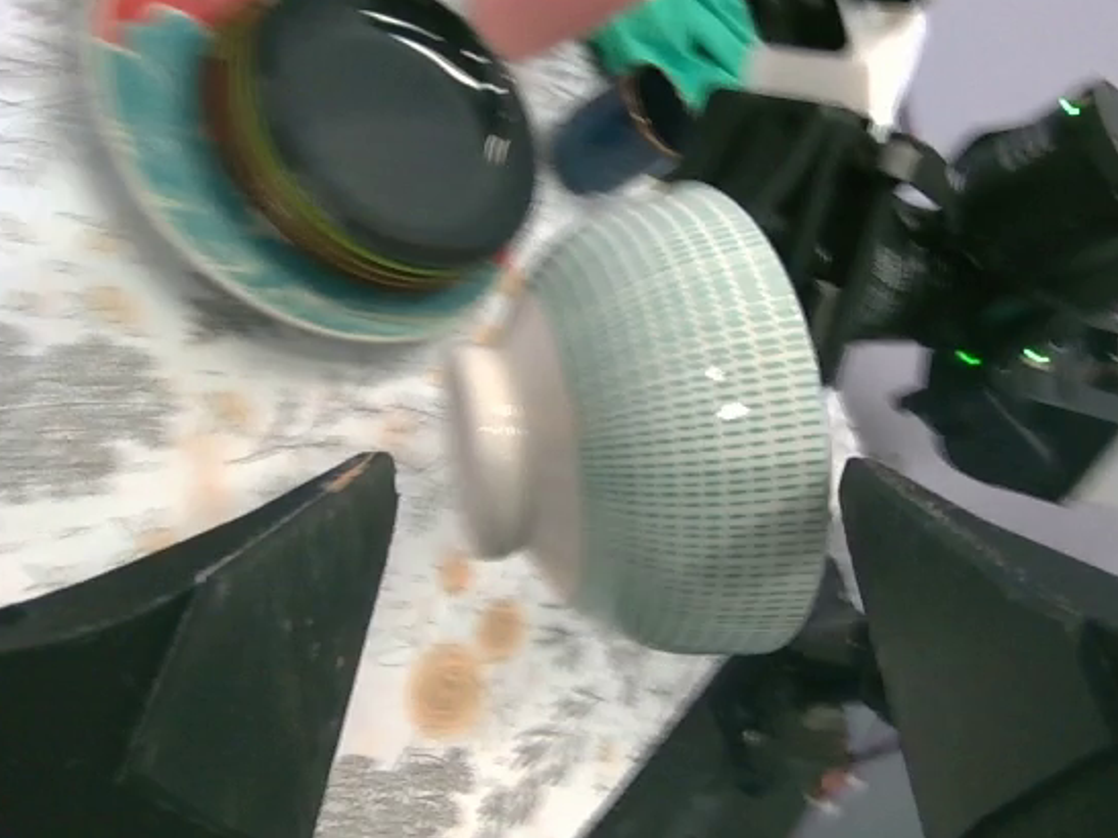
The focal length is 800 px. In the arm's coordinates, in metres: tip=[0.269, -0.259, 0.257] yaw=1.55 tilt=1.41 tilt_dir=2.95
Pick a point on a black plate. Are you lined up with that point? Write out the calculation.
Black plate: pixel (391, 113)
Going straight down, the gripper lands at: (160, 617)
Offset right in the picture ≈ 0.026 m
Offset up in the picture ≈ 0.228 m
Picture right, in the arm's axes = (cos(yaw), sin(yaw)) = (cos(1.55), sin(1.55)) = (0.021, 1.000)
Picture up, in the arm's axes = (-sin(yaw), cos(yaw)) = (-1.000, 0.021)
Move = offset right × picture right + offset up × picture up = 0.026 × (0.021, 1.000) + 0.228 × (-1.000, 0.021) = (-0.227, 0.031) m
New position = tip + move = (0.269, -0.259) + (-0.227, 0.031) = (0.042, -0.228) m
Length of the move = √((-0.227)² + 0.031²) = 0.229 m
Lined up (within 0.02 m)? 0.229 ≥ 0.02, so no
